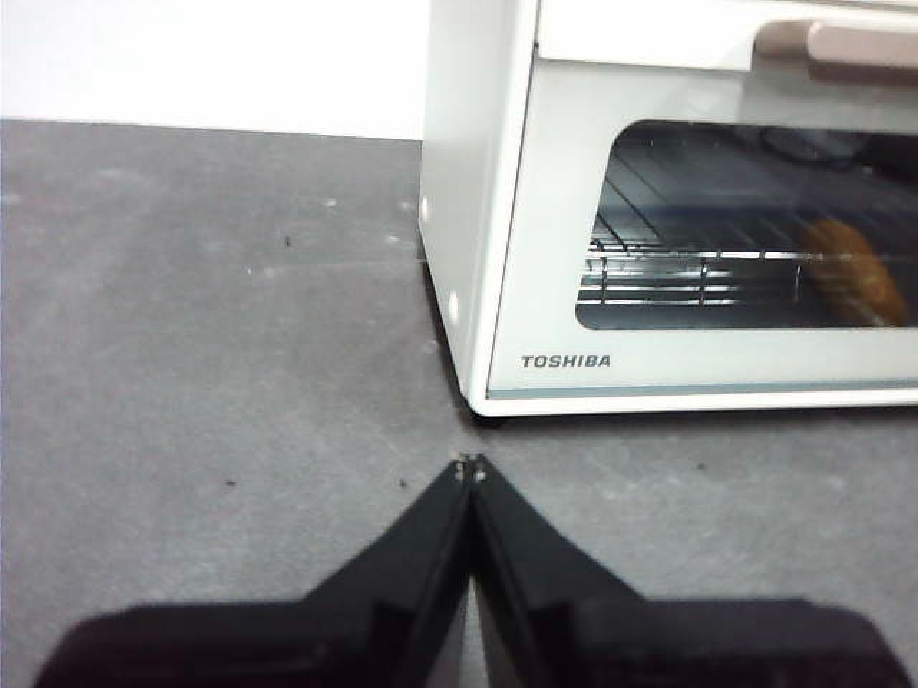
How far does the TCP still need to travel forward to reach the level of the handle located at (834, 50)? 10.7 cm.
What's the image-vertical offset of the handle located at (834, 50) from the gripper's line in the wrist camera? 8.5 cm up.
What left-right shift would put the TCP in line with the oven located at (594, 164)? 4.3 cm right.
Does the end effector need a leftward or rightward shift to align with the handle located at (834, 50)? Right.
In image space from the wrist cam, does the gripper go up or down toward the oven located at (594, 164)? Up.
